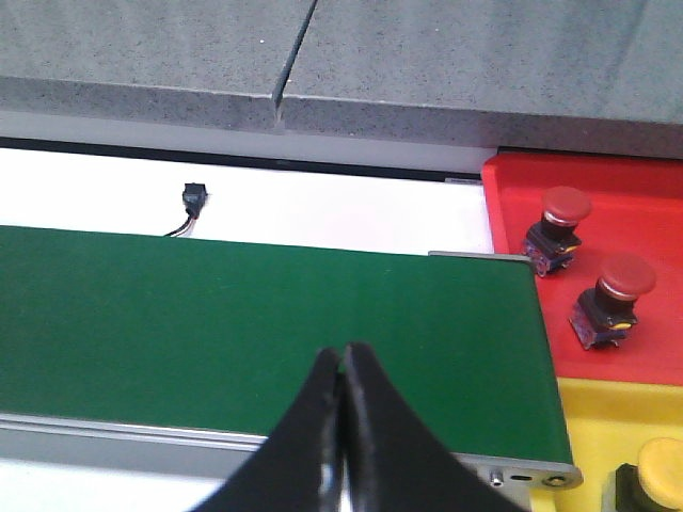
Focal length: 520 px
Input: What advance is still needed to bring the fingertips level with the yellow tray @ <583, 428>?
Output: About 209 millimeters.
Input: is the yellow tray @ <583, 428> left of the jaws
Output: No.
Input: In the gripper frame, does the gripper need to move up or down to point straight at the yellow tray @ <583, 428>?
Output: Down.
